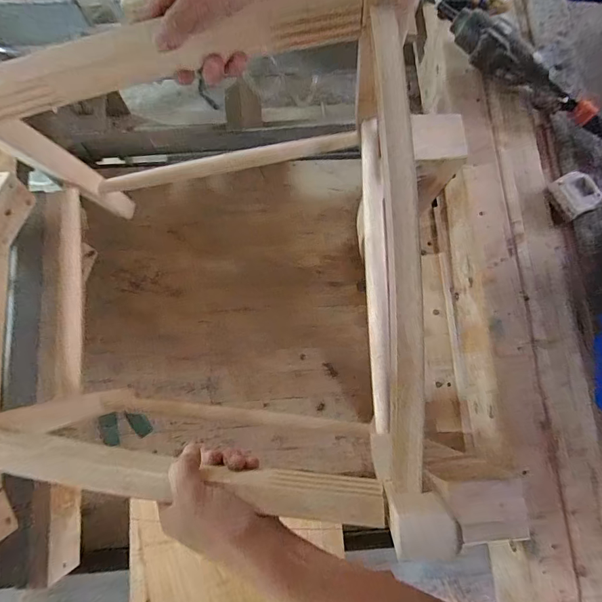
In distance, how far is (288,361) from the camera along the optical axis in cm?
88.3

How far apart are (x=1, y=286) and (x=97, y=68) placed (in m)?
0.356

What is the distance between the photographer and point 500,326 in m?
0.463

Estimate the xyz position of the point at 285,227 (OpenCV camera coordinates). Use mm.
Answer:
(-37, -177, 957)

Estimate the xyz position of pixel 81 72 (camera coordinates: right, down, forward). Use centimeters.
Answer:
(-19.9, -20.7, 36.6)

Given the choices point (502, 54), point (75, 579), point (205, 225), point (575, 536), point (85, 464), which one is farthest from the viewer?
point (205, 225)

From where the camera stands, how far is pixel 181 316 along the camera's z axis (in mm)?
904

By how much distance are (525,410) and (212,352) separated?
2.066 ft

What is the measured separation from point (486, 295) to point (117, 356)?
0.778 metres

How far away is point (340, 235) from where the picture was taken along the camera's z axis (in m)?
0.948

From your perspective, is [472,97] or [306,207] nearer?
[472,97]

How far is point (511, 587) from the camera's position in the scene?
0.438m

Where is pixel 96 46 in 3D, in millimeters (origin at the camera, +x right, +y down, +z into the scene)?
(-179, -222, 353)

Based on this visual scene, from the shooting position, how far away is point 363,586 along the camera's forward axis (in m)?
0.281

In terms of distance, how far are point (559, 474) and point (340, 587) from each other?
29.8cm

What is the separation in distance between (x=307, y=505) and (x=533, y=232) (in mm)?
417

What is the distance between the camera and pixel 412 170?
32.0 cm

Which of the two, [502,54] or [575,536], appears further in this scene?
[502,54]

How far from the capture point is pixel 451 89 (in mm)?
532

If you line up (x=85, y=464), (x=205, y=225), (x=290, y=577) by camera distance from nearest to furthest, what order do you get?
1. (x=290, y=577)
2. (x=85, y=464)
3. (x=205, y=225)

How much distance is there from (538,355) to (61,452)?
500 mm

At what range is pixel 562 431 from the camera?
1.440 feet
